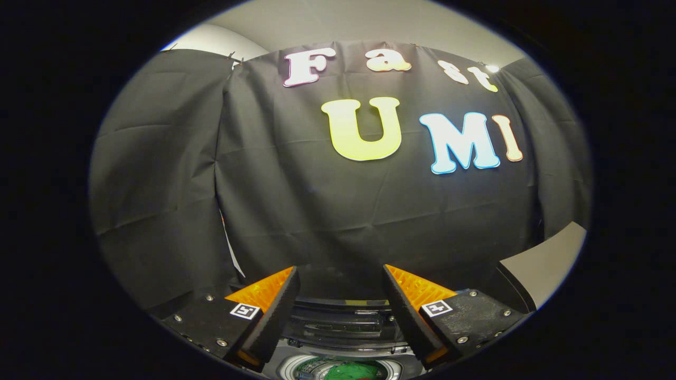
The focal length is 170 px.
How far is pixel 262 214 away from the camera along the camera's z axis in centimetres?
58.8

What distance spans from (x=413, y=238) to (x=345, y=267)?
0.30 meters

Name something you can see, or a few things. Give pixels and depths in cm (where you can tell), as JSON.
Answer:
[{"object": "thin white strip", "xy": [231, 249], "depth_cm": 56.1}, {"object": "black cloth wall", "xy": [327, 211], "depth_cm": 62.0}, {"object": "open drum", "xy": [288, 366]}]

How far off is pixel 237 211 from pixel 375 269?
23.53 inches

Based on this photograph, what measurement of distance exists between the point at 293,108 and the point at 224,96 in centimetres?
41.1

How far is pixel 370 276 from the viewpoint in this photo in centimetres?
64.4

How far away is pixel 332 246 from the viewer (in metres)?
0.63

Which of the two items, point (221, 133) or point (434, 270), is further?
point (434, 270)

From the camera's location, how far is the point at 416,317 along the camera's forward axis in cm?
6.1

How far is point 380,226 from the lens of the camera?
62.9cm

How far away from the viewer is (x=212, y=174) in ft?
1.71

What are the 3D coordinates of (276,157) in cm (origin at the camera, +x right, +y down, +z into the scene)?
(-24.9, -17.0, 60.4)

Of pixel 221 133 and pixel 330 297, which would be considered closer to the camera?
pixel 221 133

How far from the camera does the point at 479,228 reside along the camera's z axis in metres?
0.58

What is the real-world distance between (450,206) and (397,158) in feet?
1.03

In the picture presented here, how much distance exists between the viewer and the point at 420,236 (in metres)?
0.63

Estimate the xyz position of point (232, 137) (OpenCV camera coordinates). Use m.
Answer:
(-0.447, -0.276, 0.558)
